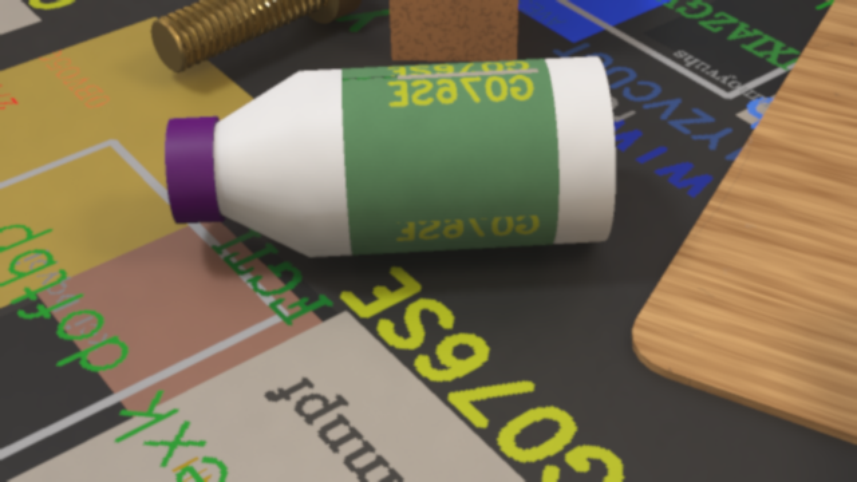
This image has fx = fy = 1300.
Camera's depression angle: 39°
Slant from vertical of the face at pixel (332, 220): 0°
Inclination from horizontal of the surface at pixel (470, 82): 5°
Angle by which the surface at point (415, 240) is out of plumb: 24°
